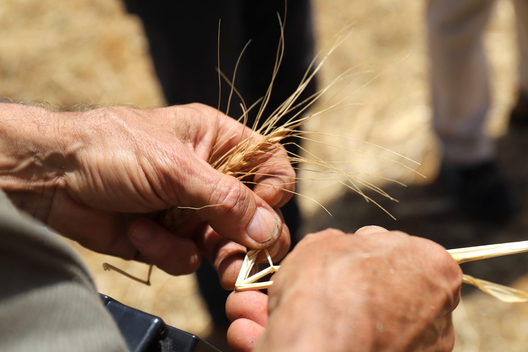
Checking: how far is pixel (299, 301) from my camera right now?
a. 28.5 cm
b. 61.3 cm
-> a
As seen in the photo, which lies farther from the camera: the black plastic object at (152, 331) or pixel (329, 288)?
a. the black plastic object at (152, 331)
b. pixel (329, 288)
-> a
